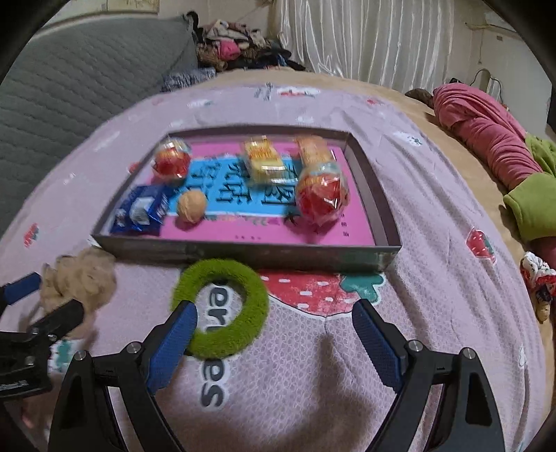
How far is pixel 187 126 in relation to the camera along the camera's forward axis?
1.174ft

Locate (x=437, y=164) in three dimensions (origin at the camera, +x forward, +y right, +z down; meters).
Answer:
(0.306, 0.313, -0.153)

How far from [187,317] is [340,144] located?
1.033 ft

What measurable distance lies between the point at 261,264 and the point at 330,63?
241.3cm

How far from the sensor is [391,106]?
0.538m

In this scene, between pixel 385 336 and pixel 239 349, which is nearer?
pixel 385 336

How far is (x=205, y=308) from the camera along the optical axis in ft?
0.505

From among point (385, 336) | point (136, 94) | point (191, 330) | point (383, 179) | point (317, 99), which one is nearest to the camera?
point (385, 336)

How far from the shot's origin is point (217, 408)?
0.333 ft

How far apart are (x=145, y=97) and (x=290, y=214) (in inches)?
40.67

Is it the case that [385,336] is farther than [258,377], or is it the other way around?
[258,377]

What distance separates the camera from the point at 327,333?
139 mm

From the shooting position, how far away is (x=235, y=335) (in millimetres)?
124

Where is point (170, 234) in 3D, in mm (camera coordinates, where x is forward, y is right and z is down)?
(197, -106, -9)

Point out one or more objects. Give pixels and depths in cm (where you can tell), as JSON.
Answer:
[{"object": "small floral scrunchie", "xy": [536, 278]}, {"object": "shallow grey box", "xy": [243, 249], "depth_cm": 15.9}, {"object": "beige sheer scrunchie", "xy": [80, 278]}, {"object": "walnut", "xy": [192, 205], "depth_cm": 18.9}, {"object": "blue snack pack", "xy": [142, 208], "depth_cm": 18.6}, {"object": "green fuzzy hair tie", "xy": [222, 313]}]

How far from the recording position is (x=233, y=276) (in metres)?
0.160

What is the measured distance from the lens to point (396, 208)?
22.1 centimetres

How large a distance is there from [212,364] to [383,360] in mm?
106
